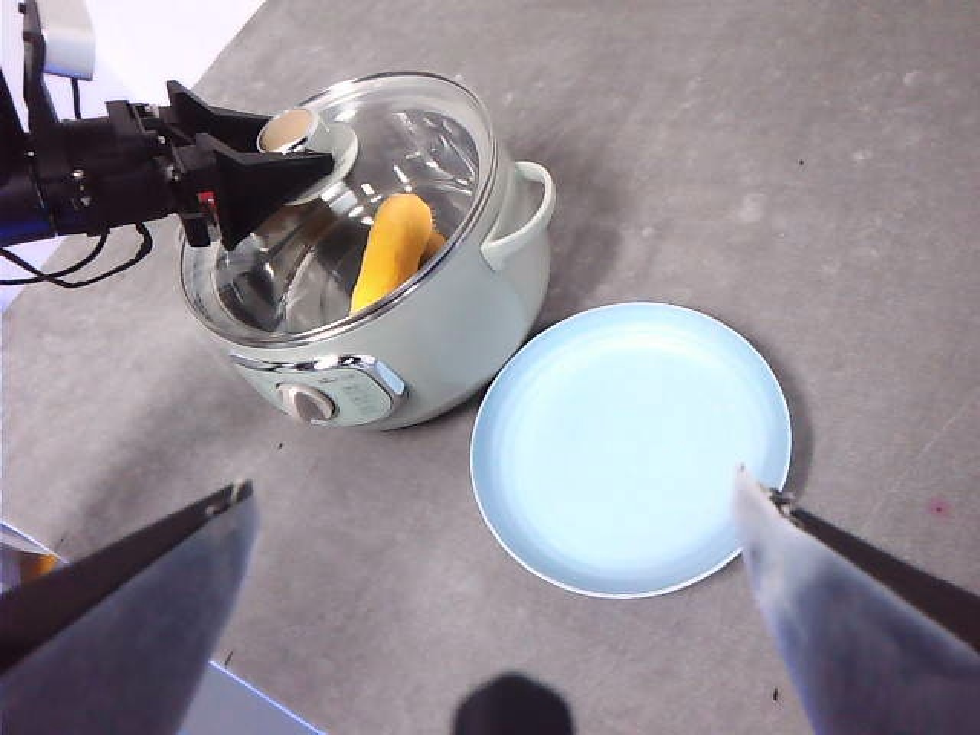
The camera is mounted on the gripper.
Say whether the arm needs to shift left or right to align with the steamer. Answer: left
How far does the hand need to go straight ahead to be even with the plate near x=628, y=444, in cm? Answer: 28.0
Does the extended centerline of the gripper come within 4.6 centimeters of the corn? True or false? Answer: False
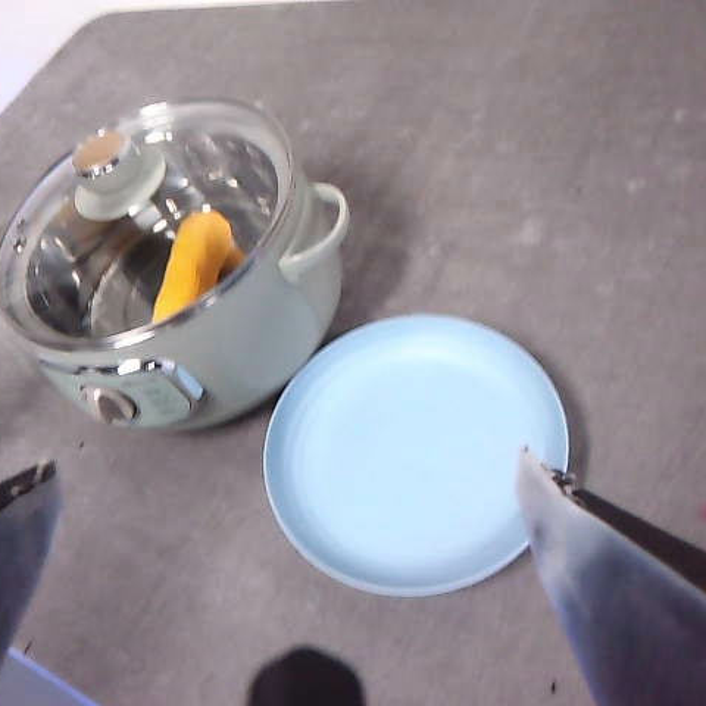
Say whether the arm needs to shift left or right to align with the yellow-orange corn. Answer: left
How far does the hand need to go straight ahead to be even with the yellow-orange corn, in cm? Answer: 38.4
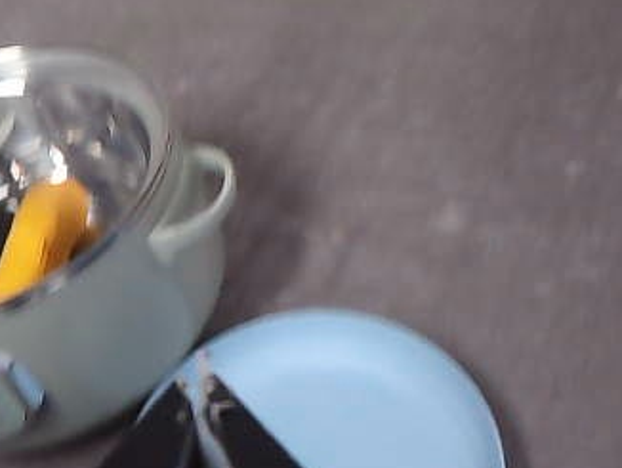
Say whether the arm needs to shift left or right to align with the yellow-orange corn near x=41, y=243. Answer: left
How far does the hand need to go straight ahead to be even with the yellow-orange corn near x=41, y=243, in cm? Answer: 37.6
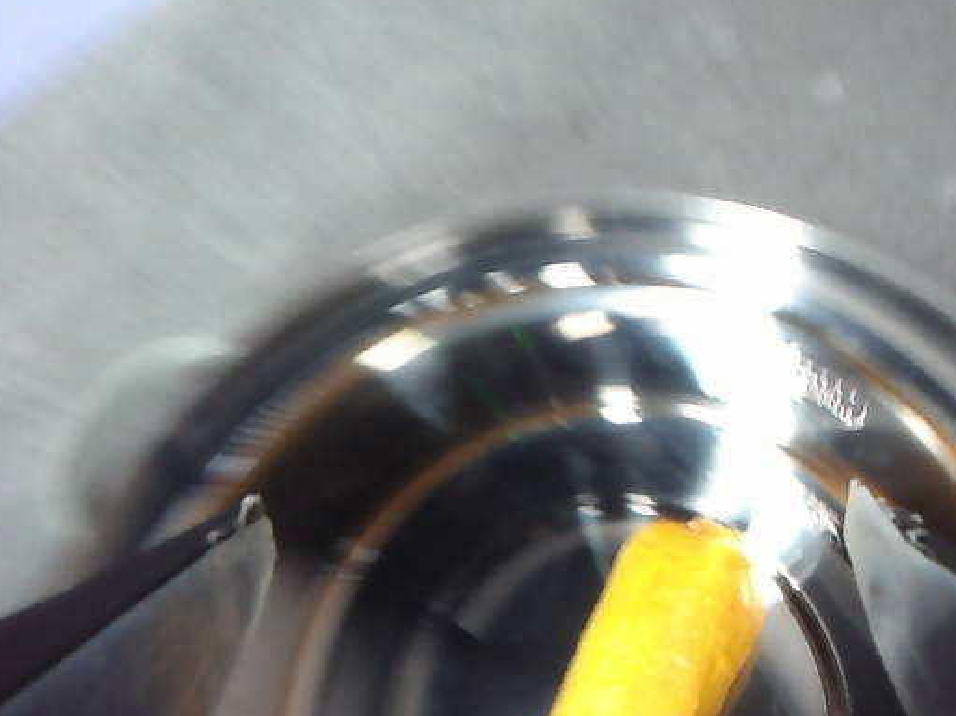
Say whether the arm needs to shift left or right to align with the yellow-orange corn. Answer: right
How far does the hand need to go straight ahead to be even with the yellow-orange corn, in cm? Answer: 5.4
